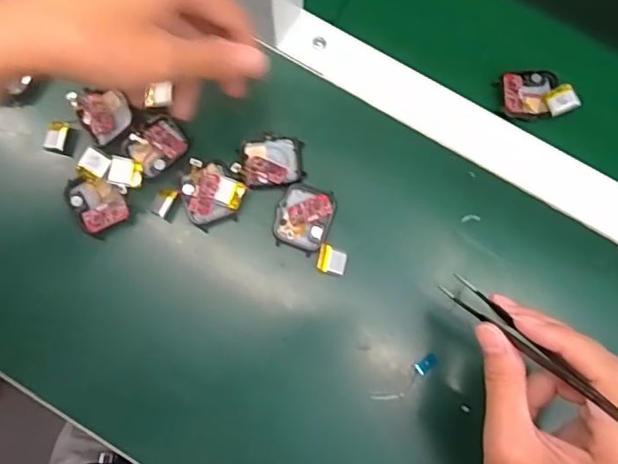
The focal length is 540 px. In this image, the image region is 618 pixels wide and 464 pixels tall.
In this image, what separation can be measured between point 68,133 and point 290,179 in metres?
0.166

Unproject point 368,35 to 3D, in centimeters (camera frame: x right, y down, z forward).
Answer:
(4.7, -15.4, 42.0)

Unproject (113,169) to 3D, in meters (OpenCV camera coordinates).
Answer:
(-0.137, -0.043, 0.373)

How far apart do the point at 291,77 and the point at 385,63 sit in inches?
9.14

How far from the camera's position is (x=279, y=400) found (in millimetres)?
389

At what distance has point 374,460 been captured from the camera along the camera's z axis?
386mm

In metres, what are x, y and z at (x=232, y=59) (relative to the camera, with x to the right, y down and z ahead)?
(-0.044, -0.099, 0.306)

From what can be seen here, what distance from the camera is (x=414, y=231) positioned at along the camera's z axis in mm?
675

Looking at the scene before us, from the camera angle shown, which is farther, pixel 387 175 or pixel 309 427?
pixel 387 175

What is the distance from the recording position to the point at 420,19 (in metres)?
0.439

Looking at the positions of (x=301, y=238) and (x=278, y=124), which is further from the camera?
(x=278, y=124)

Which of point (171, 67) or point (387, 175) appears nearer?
point (171, 67)

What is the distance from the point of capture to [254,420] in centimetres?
38.3

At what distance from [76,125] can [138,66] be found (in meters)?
0.143

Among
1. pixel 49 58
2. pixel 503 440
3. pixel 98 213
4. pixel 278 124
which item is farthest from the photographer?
pixel 278 124

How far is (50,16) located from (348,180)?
18.22 inches

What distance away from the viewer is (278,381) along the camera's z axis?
1.289 feet

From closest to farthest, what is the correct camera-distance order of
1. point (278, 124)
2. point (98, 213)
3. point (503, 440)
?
point (503, 440), point (98, 213), point (278, 124)

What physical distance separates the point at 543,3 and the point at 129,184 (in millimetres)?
997

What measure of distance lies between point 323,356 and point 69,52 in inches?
10.30

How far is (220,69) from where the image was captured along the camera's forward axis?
305 mm

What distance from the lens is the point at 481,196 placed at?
0.637 m

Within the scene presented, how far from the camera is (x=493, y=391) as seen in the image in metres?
0.293
